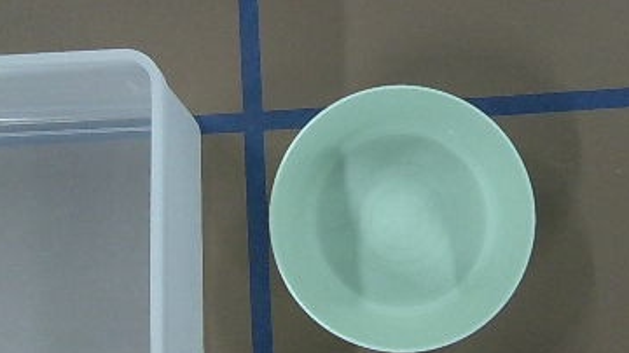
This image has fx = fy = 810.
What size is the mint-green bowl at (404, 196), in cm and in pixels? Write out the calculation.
Real size ≈ 12.0 cm
Edge pixels: (401, 86), (401, 352)
Size in pixels = 352 - 86 = 266 px
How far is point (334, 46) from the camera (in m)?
0.419
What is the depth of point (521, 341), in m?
0.402
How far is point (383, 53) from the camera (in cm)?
41.9
